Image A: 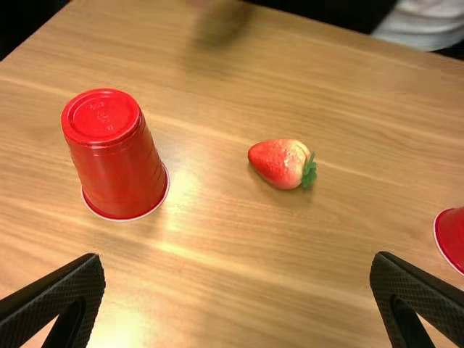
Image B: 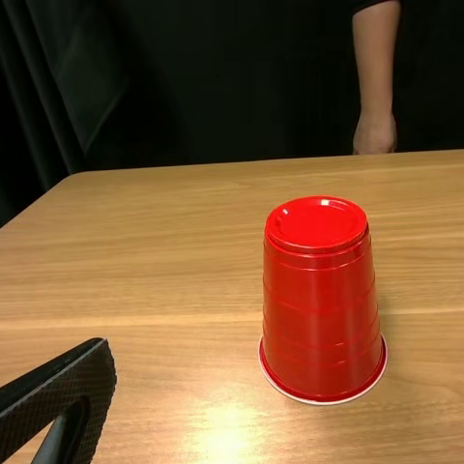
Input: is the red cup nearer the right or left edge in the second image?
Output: right
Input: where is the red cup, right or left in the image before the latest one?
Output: left
